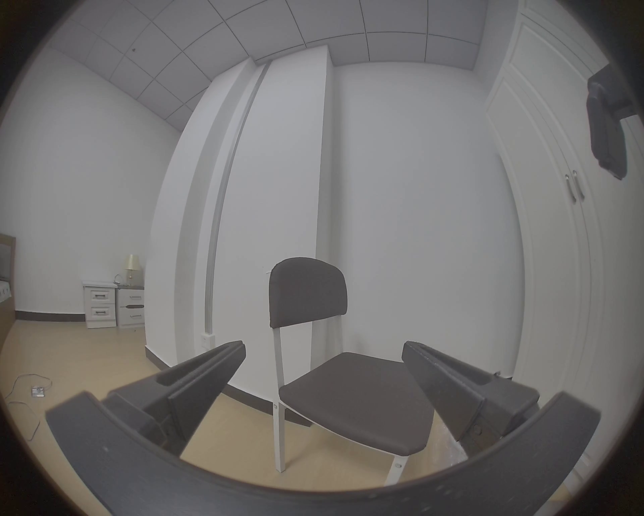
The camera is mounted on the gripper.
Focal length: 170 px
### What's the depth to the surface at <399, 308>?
It's 87.8 cm away.

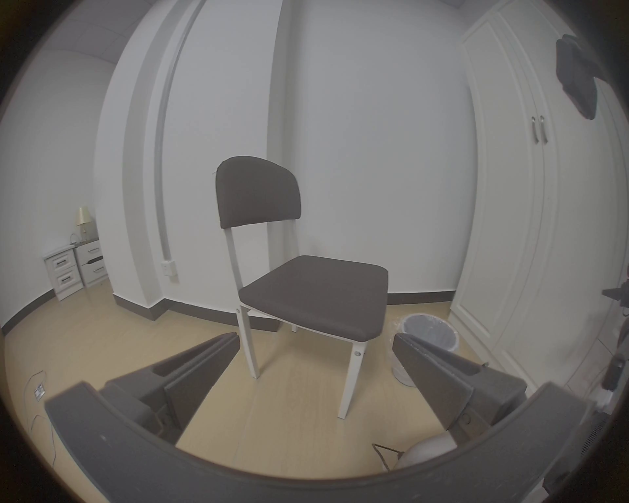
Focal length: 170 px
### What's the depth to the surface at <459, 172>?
It's 80.2 cm away.

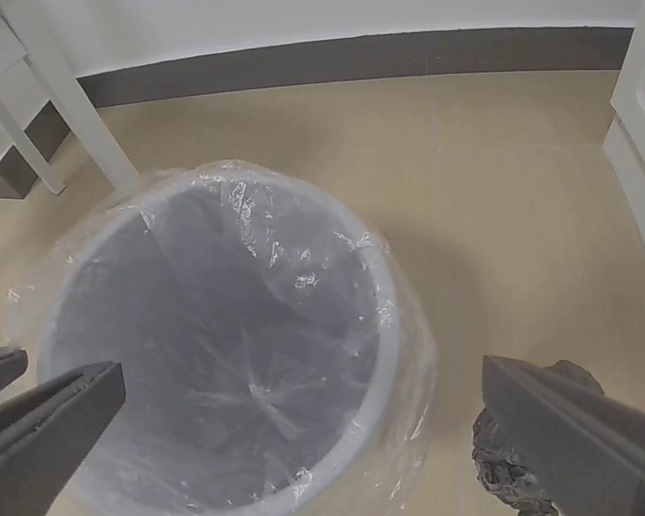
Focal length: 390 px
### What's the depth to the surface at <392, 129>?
It's 61.4 cm away.

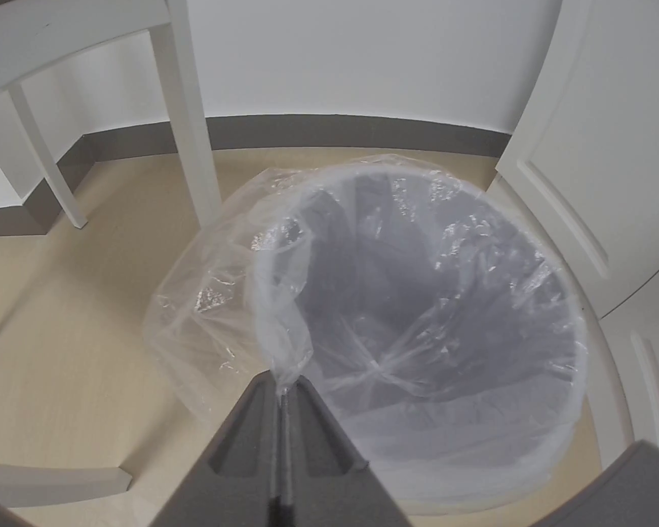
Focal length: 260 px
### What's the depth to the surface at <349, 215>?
It's 20.1 cm away.

